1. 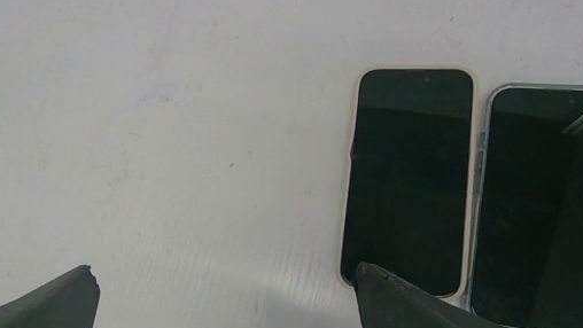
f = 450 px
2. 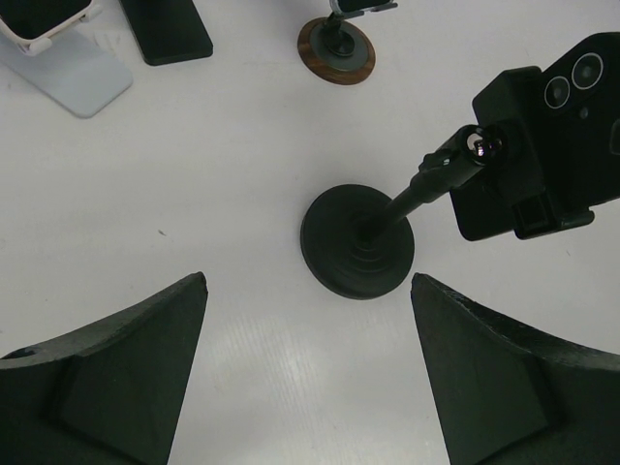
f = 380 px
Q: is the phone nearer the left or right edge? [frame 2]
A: left
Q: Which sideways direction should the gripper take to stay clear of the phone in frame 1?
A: left
